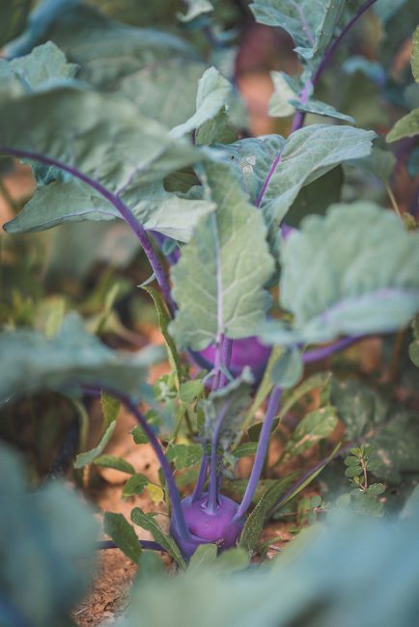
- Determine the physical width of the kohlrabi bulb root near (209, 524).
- Somewhere near 6.2cm.
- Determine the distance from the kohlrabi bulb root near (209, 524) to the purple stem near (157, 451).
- Around 10.5cm.
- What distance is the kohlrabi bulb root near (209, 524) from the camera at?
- Looks like 86.1cm.
